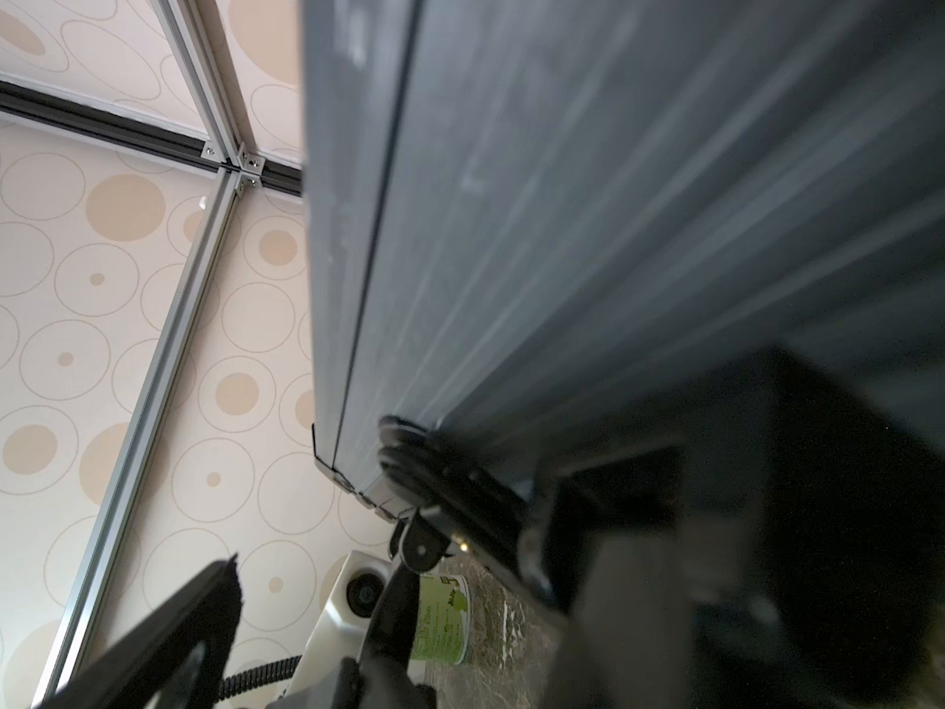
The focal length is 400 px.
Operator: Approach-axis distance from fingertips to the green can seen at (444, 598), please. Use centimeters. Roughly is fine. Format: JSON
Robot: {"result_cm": 19}
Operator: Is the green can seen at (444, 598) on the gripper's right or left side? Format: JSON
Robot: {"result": "right"}
